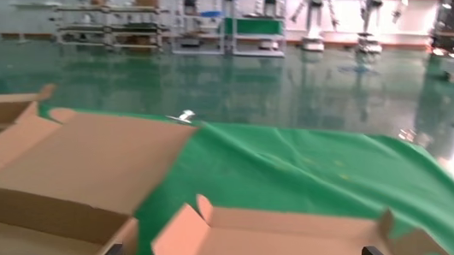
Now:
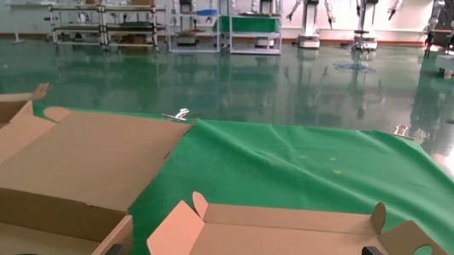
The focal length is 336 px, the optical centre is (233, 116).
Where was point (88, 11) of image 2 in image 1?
[93, 12]
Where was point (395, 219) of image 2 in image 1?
[401, 224]
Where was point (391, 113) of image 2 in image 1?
[394, 116]
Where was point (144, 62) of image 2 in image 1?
[147, 63]
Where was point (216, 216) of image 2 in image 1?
[221, 219]
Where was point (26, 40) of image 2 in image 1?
[31, 40]
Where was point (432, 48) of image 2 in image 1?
[436, 51]
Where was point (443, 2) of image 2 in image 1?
[448, 6]
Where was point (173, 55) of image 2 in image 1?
[176, 56]
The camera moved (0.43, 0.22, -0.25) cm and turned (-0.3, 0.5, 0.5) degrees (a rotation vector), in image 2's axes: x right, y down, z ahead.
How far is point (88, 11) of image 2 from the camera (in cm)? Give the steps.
In image 1: (93, 12)
Lens distortion: small
With the camera's turn undone = (93, 12) rotated by (0.3, -0.5, -0.5) degrees = (88, 11)
Disparity in x = 88 - 88 = 0 px, too small to triangulate
Depth ≈ 558.9 cm
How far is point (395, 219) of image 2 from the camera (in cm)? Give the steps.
In image 1: (401, 224)
Lens distortion: small
With the camera's turn undone = (401, 224) rotated by (0.3, -0.5, -0.5) degrees = (398, 220)
Disparity in x = 398 - 395 = 3 px, too small to triangulate
Depth ≈ 48.6 cm
